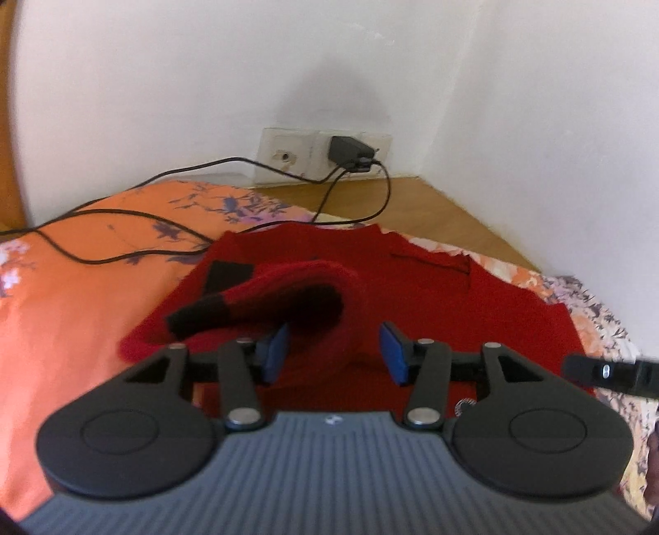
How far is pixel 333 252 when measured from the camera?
33.5 cm

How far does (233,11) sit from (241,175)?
23.4cm

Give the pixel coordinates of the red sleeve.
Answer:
[297, 288]

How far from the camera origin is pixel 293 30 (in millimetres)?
311

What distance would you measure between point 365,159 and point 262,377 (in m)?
0.393

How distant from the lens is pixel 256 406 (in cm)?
6.5

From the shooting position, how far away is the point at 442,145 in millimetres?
638

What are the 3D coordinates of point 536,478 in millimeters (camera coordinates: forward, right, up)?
(36, 36, -40)

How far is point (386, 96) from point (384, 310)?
0.388 m

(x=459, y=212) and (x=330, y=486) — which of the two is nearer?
(x=330, y=486)

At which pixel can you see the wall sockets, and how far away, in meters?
[322, 153], 0.477 meters

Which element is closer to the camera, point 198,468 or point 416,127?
point 198,468

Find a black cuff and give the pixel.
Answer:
(198, 317)

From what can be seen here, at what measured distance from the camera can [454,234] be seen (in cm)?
52.4

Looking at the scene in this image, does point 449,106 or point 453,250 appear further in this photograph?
point 449,106

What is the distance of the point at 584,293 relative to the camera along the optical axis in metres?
0.442

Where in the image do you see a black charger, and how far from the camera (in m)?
(346, 152), 0.448 m

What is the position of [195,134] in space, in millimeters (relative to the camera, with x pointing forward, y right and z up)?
(331, -177, 154)

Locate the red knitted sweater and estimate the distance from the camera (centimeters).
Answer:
(433, 296), 33.6 centimeters

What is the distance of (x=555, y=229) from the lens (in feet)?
1.609

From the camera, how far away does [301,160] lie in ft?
1.511

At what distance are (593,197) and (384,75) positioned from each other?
0.443 metres
